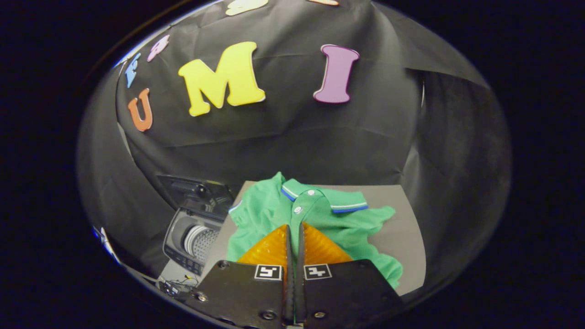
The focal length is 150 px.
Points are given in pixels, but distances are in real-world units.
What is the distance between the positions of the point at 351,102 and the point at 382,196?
0.392 m

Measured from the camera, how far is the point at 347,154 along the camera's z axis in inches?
23.32

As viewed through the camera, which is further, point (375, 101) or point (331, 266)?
point (375, 101)

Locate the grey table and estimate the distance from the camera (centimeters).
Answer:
(402, 214), 20.8 centimeters

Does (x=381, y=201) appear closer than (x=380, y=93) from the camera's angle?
Yes

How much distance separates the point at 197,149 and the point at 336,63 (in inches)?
30.30

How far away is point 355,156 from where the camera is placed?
0.591 metres

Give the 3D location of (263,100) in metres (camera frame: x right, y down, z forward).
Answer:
(-0.121, -0.282, 0.482)

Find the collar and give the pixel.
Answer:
[340, 201]

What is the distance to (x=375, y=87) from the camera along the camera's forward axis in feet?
1.287

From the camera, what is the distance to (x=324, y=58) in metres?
0.353

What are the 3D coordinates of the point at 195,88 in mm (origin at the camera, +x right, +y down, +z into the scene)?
(-430, -381, 418)

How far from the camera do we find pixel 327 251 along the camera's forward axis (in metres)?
0.090

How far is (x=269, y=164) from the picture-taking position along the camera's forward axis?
0.676m

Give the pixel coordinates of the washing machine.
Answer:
(194,237)

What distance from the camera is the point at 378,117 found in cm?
46.7

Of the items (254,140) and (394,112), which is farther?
(254,140)

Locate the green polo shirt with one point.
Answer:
(274,208)

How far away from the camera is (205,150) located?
0.642m

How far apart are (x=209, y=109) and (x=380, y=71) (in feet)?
2.274

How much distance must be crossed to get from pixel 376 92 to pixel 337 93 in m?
0.148
